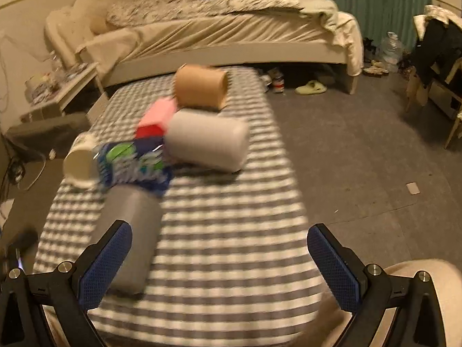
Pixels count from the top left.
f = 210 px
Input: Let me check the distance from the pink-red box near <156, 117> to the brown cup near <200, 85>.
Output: Straight line: 10.4 centimetres.
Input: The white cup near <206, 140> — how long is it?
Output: My estimate is 10.8 centimetres.
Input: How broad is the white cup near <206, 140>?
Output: Maybe 7.0 centimetres.
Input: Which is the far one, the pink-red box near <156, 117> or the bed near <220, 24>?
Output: I think the bed.
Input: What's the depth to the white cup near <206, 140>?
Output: Depth: 25.6 centimetres.
